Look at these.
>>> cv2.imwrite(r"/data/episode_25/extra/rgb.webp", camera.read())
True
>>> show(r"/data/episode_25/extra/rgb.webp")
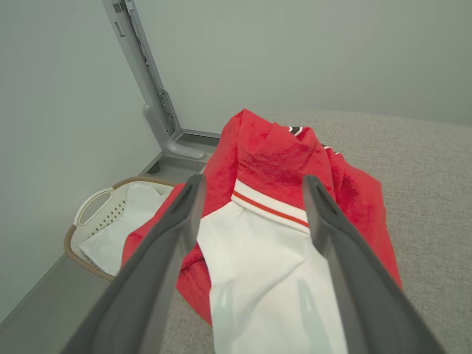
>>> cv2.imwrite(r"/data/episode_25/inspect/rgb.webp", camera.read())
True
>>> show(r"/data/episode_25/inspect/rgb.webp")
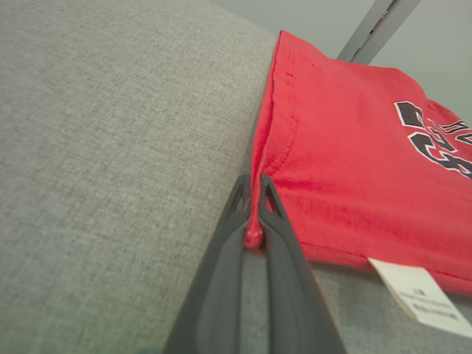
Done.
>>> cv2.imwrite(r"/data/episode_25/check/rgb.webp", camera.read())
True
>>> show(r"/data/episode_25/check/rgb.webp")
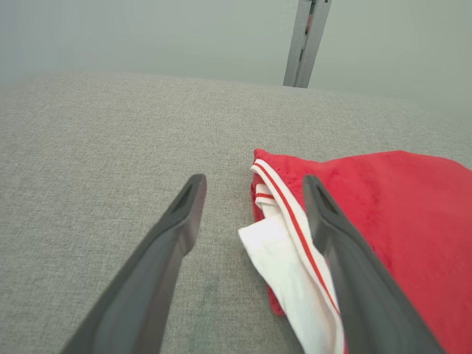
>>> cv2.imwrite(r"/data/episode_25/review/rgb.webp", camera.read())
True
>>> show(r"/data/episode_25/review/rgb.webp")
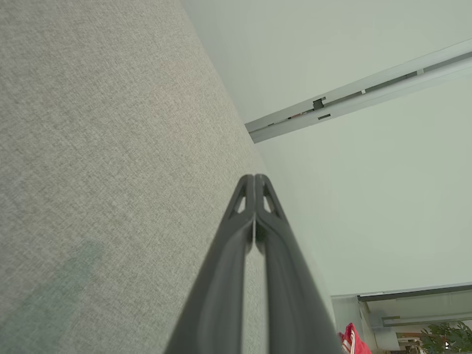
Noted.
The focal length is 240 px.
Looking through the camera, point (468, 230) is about 72 centimetres away.
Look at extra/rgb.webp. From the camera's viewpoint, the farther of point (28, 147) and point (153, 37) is point (153, 37).
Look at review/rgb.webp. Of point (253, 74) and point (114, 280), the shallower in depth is point (114, 280).
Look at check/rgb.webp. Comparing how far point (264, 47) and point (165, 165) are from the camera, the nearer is point (165, 165).
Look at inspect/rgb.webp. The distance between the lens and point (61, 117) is 11 centimetres.
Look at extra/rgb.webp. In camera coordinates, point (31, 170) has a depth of 48 centimetres.
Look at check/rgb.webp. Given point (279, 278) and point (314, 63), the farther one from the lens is point (314, 63).
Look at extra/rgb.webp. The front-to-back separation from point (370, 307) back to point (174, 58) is 66 centimetres.
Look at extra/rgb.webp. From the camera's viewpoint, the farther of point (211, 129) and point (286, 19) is point (211, 129).
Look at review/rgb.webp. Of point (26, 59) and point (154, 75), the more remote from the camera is point (154, 75).
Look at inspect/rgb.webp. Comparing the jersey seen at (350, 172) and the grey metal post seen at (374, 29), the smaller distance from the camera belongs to the jersey.
